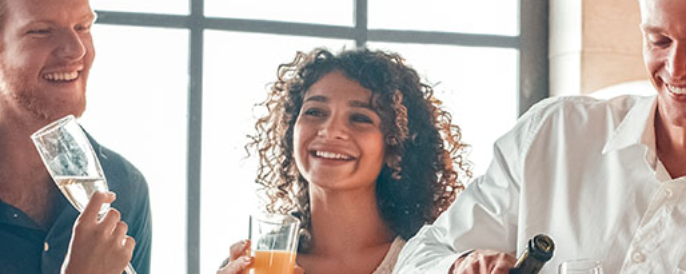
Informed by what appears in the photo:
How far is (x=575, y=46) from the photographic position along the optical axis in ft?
17.1

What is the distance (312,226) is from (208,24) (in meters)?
2.26

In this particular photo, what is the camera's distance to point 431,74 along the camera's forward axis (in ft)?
17.5

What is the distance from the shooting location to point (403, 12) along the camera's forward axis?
5.33m

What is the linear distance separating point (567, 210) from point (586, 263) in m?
0.57

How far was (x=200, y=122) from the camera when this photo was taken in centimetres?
507

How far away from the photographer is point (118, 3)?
503 centimetres

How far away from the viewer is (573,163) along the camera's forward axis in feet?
8.05

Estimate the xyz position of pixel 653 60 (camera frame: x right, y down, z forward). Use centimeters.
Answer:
(50, -12, 229)

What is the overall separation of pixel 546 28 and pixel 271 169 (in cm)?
258

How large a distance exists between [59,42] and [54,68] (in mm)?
51

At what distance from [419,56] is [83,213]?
3.39m

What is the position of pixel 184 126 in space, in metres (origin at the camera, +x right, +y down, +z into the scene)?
(-0.54, -0.04, 5.07)

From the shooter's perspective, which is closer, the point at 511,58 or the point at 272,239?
the point at 272,239

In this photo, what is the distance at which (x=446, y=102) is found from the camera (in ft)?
17.3

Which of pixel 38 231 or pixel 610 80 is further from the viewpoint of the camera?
pixel 610 80

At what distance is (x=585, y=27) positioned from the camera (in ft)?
17.0

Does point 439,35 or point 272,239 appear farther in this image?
point 439,35

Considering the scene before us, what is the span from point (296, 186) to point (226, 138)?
2119mm

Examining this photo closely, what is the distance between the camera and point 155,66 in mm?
5062

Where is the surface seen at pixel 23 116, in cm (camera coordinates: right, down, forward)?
(-57, -4, 268)
